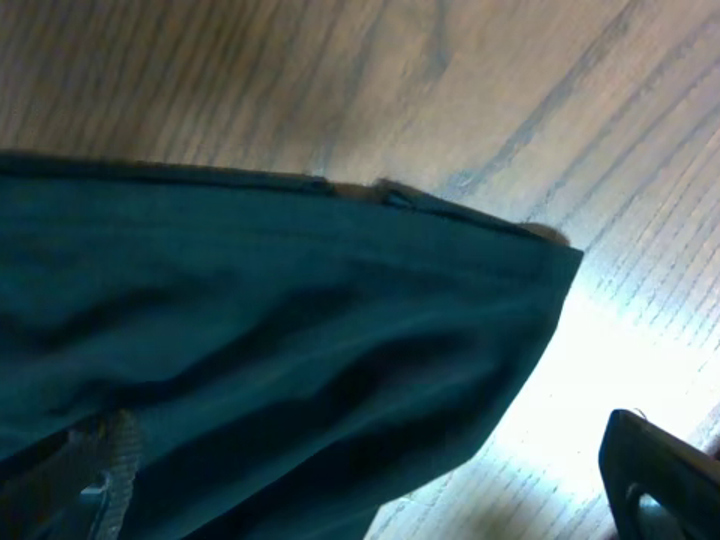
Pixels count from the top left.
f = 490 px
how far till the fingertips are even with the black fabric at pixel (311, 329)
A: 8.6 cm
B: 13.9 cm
A
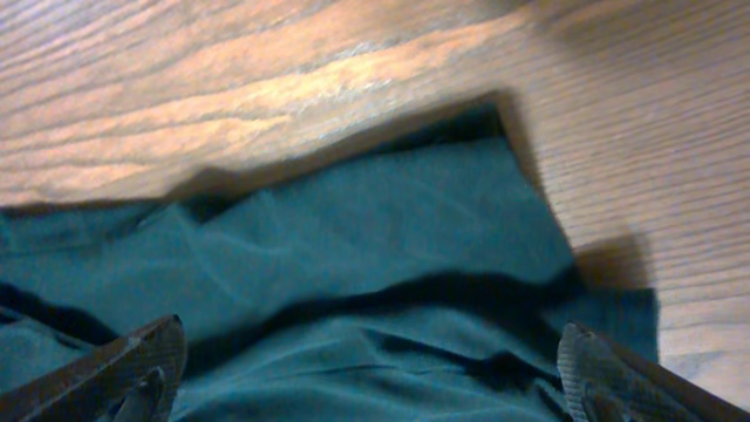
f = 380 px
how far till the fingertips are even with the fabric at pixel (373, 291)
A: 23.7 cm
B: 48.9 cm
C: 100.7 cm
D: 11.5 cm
D
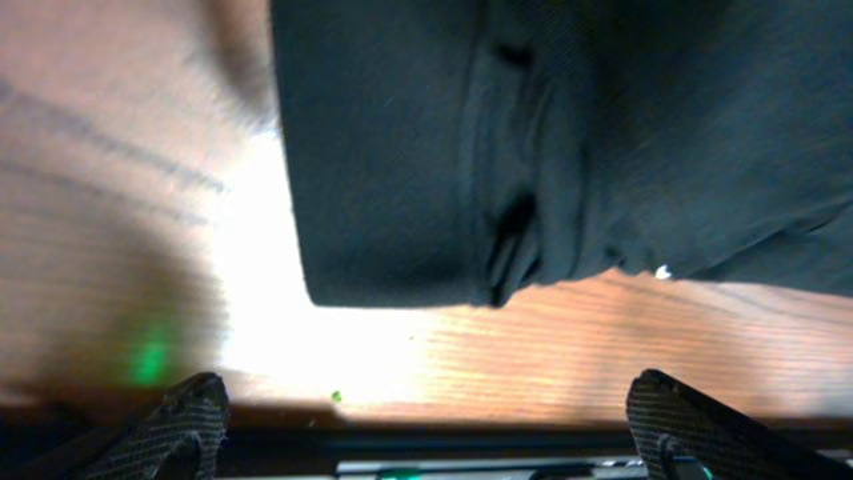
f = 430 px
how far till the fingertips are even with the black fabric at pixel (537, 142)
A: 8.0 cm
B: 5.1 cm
A
